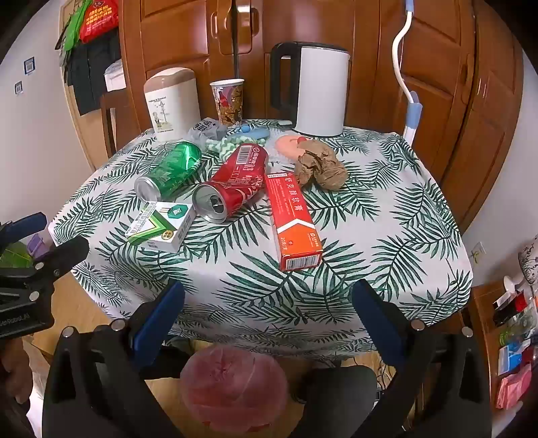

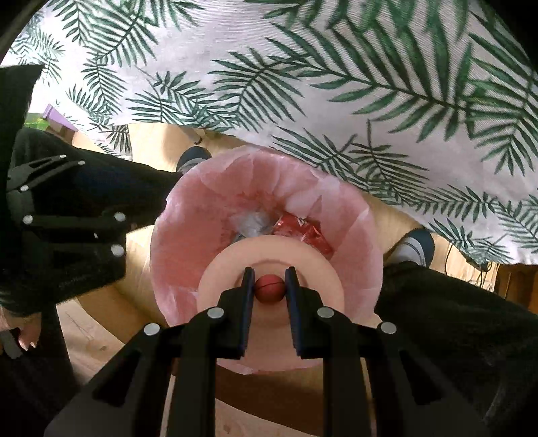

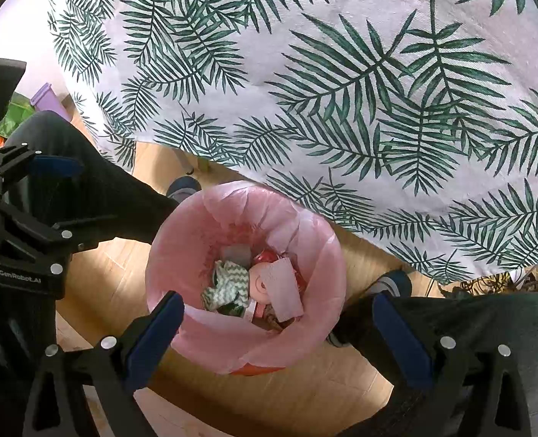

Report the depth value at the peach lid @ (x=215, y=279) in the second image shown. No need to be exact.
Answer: Depth: 0.12 m.
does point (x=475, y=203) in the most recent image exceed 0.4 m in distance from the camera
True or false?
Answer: false
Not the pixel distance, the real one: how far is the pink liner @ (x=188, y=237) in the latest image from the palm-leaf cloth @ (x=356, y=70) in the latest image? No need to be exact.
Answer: Roughly 0.38 m in a straight line.
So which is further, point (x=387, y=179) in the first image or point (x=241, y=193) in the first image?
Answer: The farther one is point (x=387, y=179) in the first image.
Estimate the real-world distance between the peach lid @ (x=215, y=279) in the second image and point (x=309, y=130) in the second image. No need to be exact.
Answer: Straight line: 0.14 m.
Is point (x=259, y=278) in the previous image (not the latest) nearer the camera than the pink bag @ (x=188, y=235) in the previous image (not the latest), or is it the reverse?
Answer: That's point (x=259, y=278) in the previous image (not the latest).
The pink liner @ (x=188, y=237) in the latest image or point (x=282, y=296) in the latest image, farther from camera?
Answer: Point (x=282, y=296) in the latest image is more distant.
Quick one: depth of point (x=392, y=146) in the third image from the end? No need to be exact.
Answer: Point (x=392, y=146) in the third image from the end sits about 0.39 m away.
